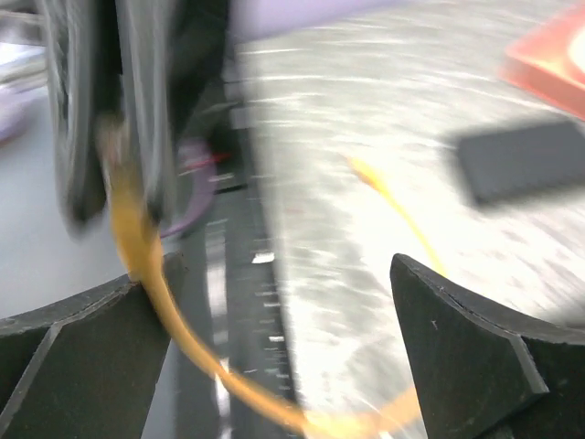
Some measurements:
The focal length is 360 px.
Q: If you stretched a string from the point at <37, 170> straight to the point at <377, 76>, how long would it be? A rough figure will do.
A: 58 cm.
Q: how much further back is the point at <565, 29> compared to the point at <344, 346>
A rough figure will do.
A: 17 cm.
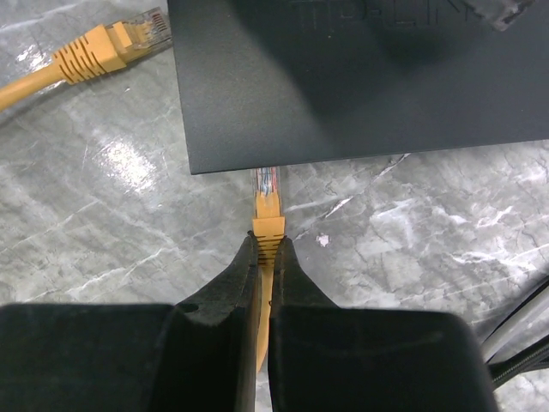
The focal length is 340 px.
Q: If you stretched a string from the point at <25, 79> straight to the point at <468, 54>, how long would it be? A rough figure will do.
A: 16 cm.
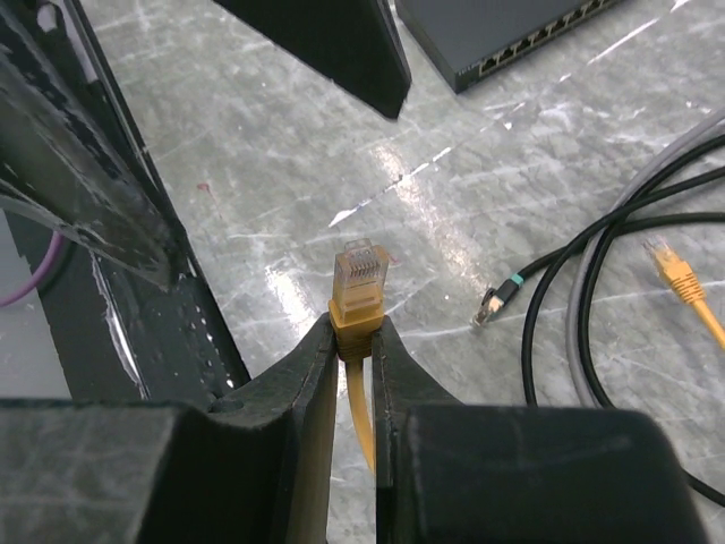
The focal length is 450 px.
Q: If you stretched a string from the point at <266, 188> straight to the point at <599, 197>, how long would it be? A rough figure will do.
A: 24 cm.
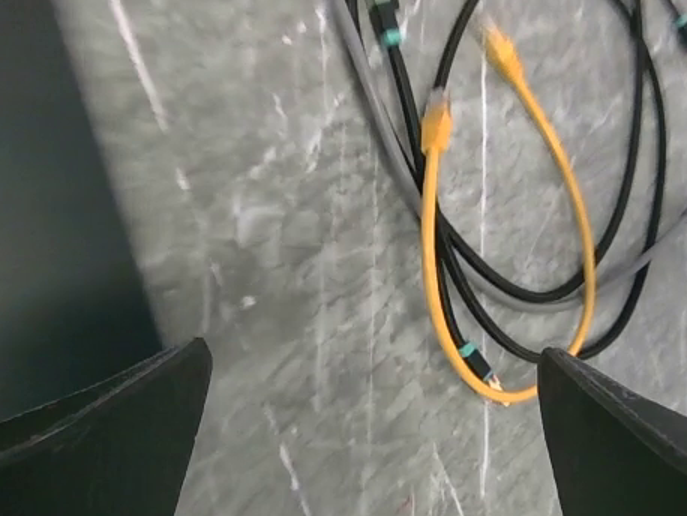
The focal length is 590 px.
Q: If you stretched a string from the point at <93, 477> straight to the point at <471, 339>, how long would it be? A rough figure will do.
A: 25 cm.
